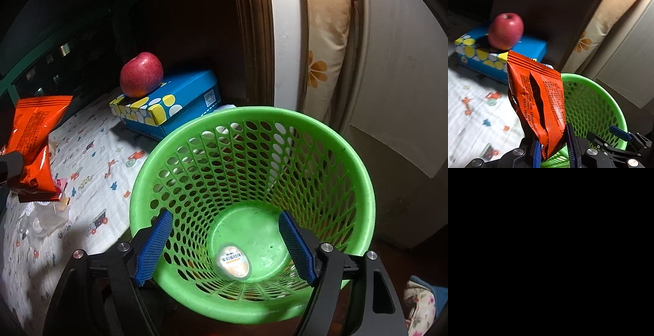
straight-line distance the snack bag located at (540,101) to pixel (564,93) = 33.5 cm
the snack bag located at (540,101)-pixel (564,93) closer to camera = the snack bag located at (540,101)
depth excess of pixel (530,39) over pixel (502,22) = 11.5 cm
lens-to-pixel (652,128) distance = 13.7 cm
pixel (555,57) range from camera = 43.3 cm
pixel (623,96) z distance from camera = 69.6 cm
pixel (481,88) camera range = 31.1 cm
